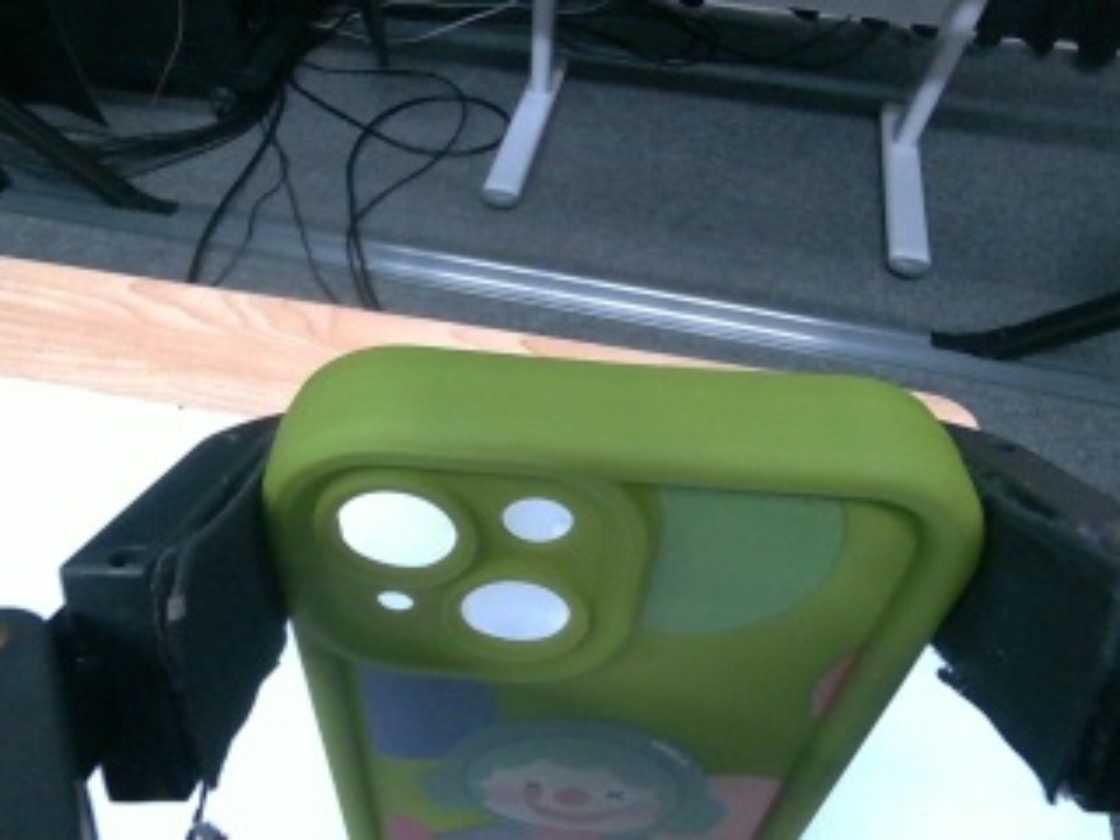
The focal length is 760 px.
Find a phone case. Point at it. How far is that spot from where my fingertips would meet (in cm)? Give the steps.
Where the fingertips would meet: pixel (580, 462), depth ≈ 11.2 cm
Phone case: pixel (628, 565), depth ≈ 7.7 cm
Forward = object depth - fingertip depth = 7.7 - 11.2 = -3.5 cm
Right of the fingertips ≈ 0.2 cm
Down from the fingertips ≈ 0.8 cm
Distance = √(forward² + right² + down²) = √((-3.5)² + 0.2² + 0.8²) = 3.6 cm
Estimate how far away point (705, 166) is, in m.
1.526
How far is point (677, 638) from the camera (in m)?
0.085
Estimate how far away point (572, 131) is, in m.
1.587
